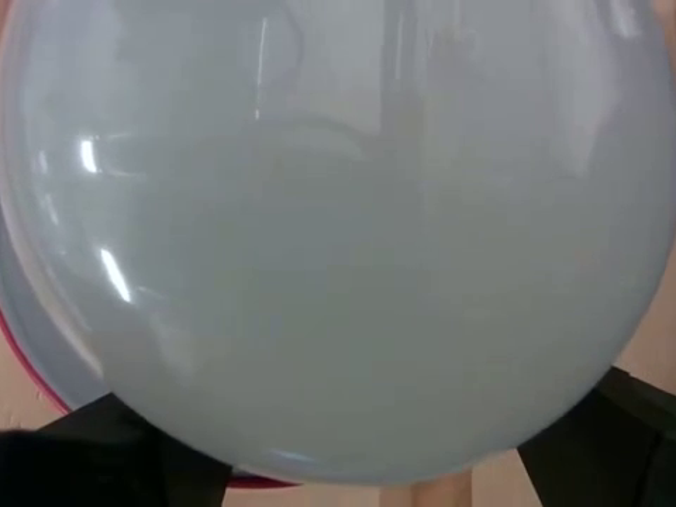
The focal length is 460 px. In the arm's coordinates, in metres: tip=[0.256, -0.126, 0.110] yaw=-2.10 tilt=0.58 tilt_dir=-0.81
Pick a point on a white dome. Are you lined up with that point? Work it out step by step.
White dome: pixel (341, 190)
Going straight down, the gripper lands at: (372, 337)
Gap right in the picture ≈ -0.019 m
Gap up in the picture ≈ 0.014 m
Picture right, in the arm's axes = (cos(yaw), sin(yaw)) = (cos(-2.10), sin(-2.10)) = (-0.505, -0.863)
Picture up, in the arm's axes = (-sin(yaw), cos(yaw)) = (0.863, -0.505)
Move = gap right × picture right + gap up × picture up = -0.019 × (-0.505, -0.863) + 0.014 × (0.863, -0.505) = (0.022, 0.009) m
Goal = tip + move = (0.256, -0.126) + (0.022, 0.009) = (0.278, -0.117) m
Length of the move = √(0.022² + 0.009²) = 0.024 m
Lined up (within 0.02 m)? 0.024 ≥ 0.02, so no
